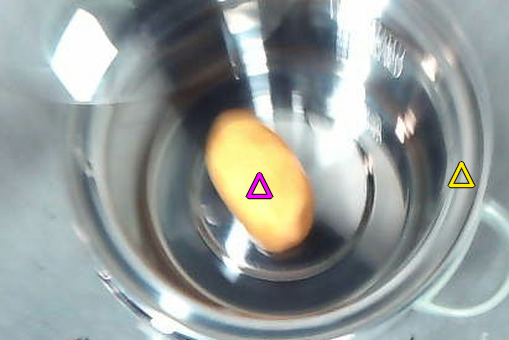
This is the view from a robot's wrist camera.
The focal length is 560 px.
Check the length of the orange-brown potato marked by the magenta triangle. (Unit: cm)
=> ~9.5 centimeters
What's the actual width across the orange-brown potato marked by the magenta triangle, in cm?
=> ~5.3 centimeters
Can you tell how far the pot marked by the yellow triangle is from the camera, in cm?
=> ~31.8 centimeters
